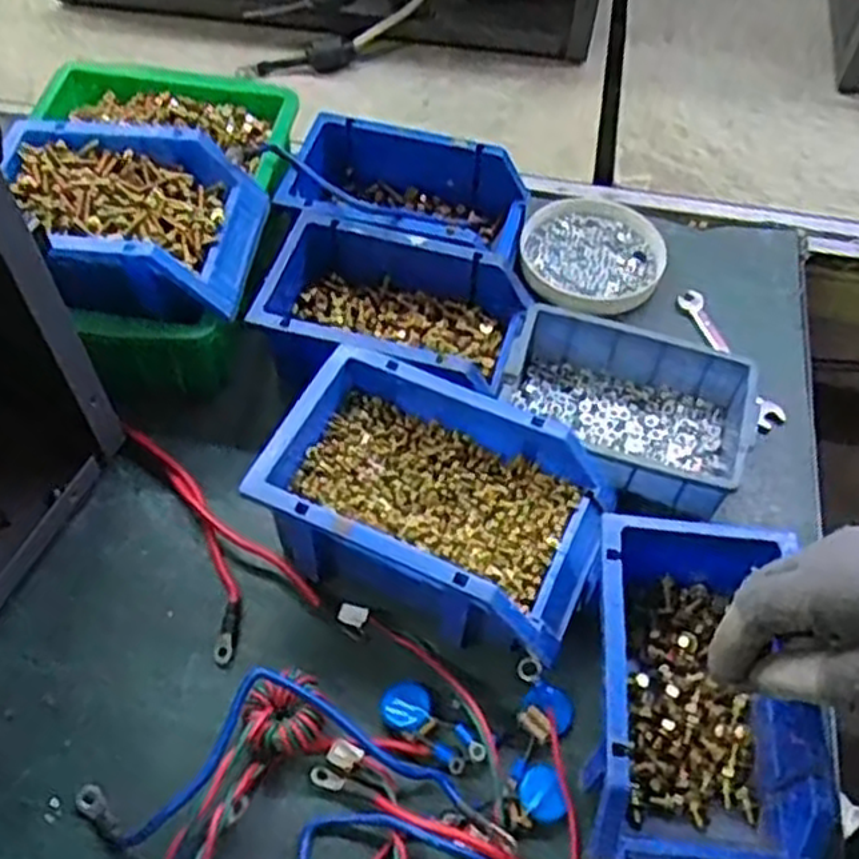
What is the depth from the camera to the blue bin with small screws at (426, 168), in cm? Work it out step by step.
Opposite edges: (297, 154), (525, 213)
Physical size across the view ≈ 16.9 cm
Size in the image = √((525 - 297)² + (213 - 154)²) = 236 px
Focal length ≈ 890 px
Depth = focal length × physical size / size in the image = 890 × 16.9 / 236 = 63.7 cm
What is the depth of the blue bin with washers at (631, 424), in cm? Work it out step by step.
Opposite edges: (503, 373), (754, 446)
Physical size across the view ≈ 16.2 cm
Size in the image = √((754 - 503)² + (446 - 373)²) = 261 px
Depth = focal length × physical size / size in the image = 890 × 16.2 / 261 = 55.2 cm
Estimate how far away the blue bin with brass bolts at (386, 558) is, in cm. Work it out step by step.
Opposite edges: (270, 438), (592, 575)
Physical size across the view ≈ 19.6 cm
Size in the image = √((592 - 270)² + (575 - 438)²) = 350 px
Depth = focal length × physical size / size in the image = 890 × 19.6 / 350 = 49.8 cm
